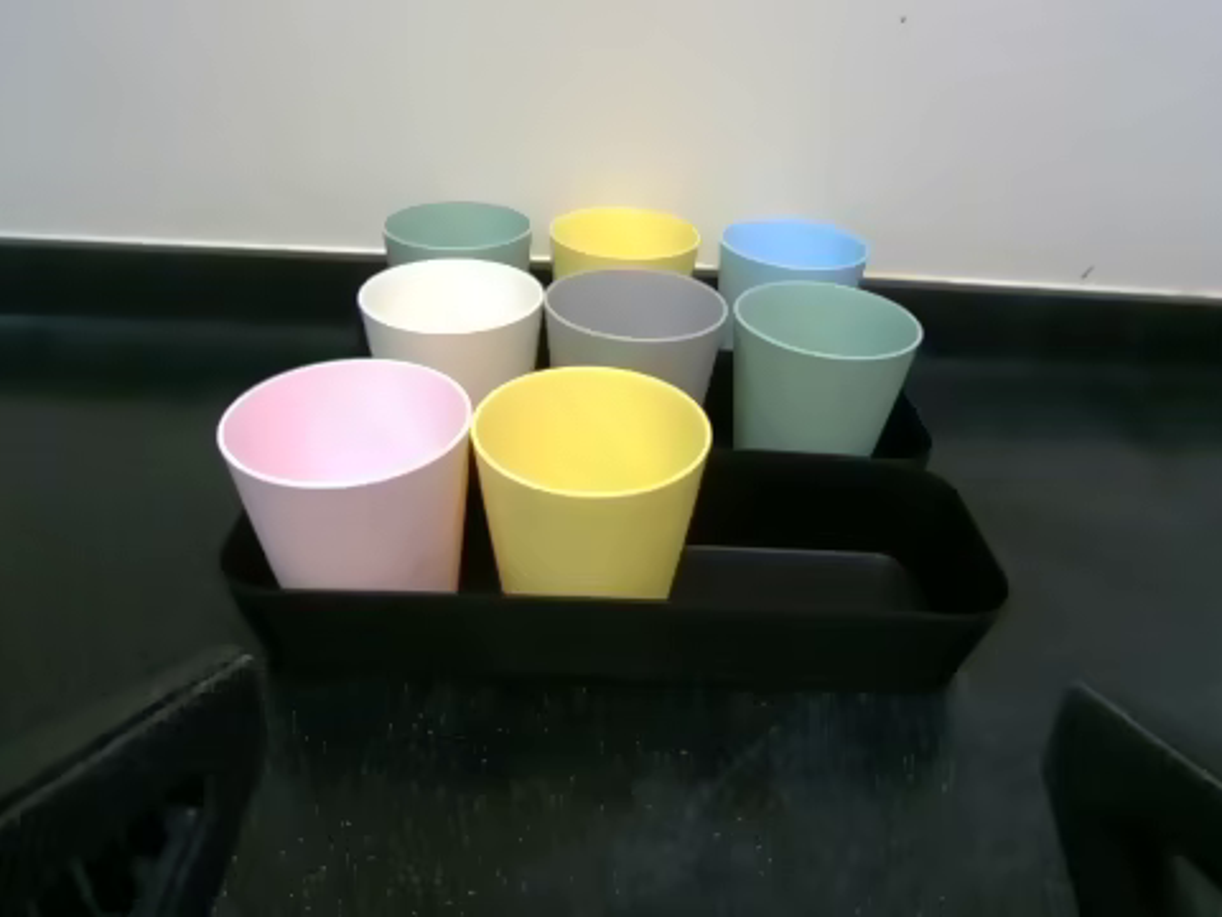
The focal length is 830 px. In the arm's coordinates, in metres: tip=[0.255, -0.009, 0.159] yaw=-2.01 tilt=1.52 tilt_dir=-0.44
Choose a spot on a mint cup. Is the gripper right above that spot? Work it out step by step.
Mint cup: pixel (849, 365)
Where the gripper would land: below the picture
Offset right in the picture ~ 0.077 m
Offset up in the picture ~ 0.231 m
Picture right, in the arm's axes = (cos(yaw), sin(yaw)) = (cos(-2.01), sin(-2.01)) = (-0.425, -0.905)
Picture up, in the arm's axes = (-sin(yaw), cos(yaw)) = (0.905, -0.425)
Move = offset right * picture right + offset up * picture up = 0.077 * (-0.425, -0.905) + 0.231 * (0.905, -0.425) = (0.176, -0.168) m
Goal = tip + move = (0.255, -0.009) + (0.176, -0.168) = (0.431, -0.177) m
Length of the move = sqrt(0.176**2 + (-0.168)**2) = 0.243 m
Lined up (within 0.02 m)? 0.243 >= 0.02, so no
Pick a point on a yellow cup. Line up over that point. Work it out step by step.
Yellow cup: pixel (589, 431)
Where the gripper would land: below the picture
Offset right in the picture ~ -0.018 m
Offset up in the picture ~ 0.193 m
Picture right, in the arm's axes = (cos(yaw), sin(yaw)) = (cos(-2.01), sin(-2.01)) = (-0.425, -0.905)
Picture up, in the arm's axes = (-sin(yaw), cos(yaw)) = (0.905, -0.425)
Move = offset right * picture right + offset up * picture up = -0.018 * (-0.425, -0.905) + 0.193 * (0.905, -0.425) = (0.182, -0.066) m
Goal = tip + move = (0.255, -0.009) + (0.182, -0.066) = (0.437, -0.075) m
Length of the move = sqrt(0.182**2 + (-0.066)**2) = 0.194 m
Lined up already (within 0.02 m)? 0.194 >= 0.02, so no
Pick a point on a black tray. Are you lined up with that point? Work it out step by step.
Black tray: pixel (815, 513)
Where the gripper would land: below the picture
Offset right in the picture ~ 0.072 m
Offset up in the picture ~ 0.215 m
Picture right, in the arm's axes = (cos(yaw), sin(yaw)) = (cos(-2.01), sin(-2.01)) = (-0.425, -0.905)
Picture up, in the arm's axes = (-sin(yaw), cos(yaw)) = (0.905, -0.425)
Move = offset right * picture right + offset up * picture up = 0.072 * (-0.425, -0.905) + 0.215 * (0.905, -0.425) = (0.164, -0.157) m
Goal = tip + move = (0.255, -0.009) + (0.164, -0.157) = (0.419, -0.166) m
Length of the move = sqrt(0.164**2 + (-0.157)**2) = 0.227 m
Lined up (within 0.02 m)? 0.227 >= 0.02, so no
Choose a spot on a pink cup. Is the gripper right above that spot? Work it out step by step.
Pink cup: pixel (344, 431)
Where the gripper would land: below the picture
Offset right in the picture ~ -0.103 m
Offset up in the picture ~ 0.184 m
Picture right, in the arm's axes = (cos(yaw), sin(yaw)) = (cos(-2.01), sin(-2.01)) = (-0.425, -0.905)
Picture up, in the arm's axes = (-sin(yaw), cos(yaw)) = (0.905, -0.425)
Move = offset right * picture right + offset up * picture up = -0.103 * (-0.425, -0.905) + 0.184 * (0.905, -0.425) = (0.210, 0.015) m
Goal = tip + move = (0.255, -0.009) + (0.210, 0.015) = (0.465, 0.006) m
Length of the move = sqrt(0.210**2 + 0.015**2) = 0.211 m
Lined up (within 0.02 m)? 0.211 >= 0.02, so no
